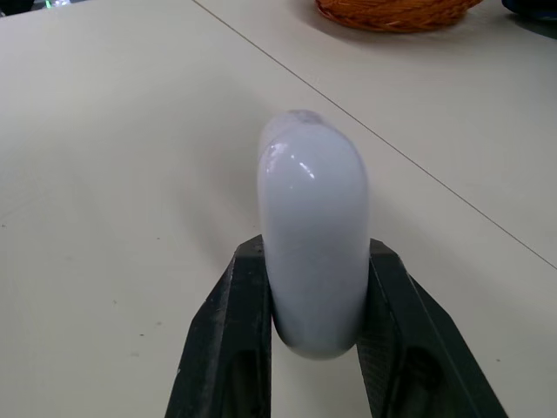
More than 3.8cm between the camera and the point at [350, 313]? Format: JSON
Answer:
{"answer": true}
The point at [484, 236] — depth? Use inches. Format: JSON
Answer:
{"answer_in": 7.9}
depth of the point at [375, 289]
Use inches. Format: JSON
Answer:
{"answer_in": 2.7}
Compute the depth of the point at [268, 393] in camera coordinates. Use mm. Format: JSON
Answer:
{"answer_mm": 61}
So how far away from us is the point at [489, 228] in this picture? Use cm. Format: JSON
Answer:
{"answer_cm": 20.4}
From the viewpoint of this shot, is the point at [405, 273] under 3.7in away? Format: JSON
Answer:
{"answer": true}
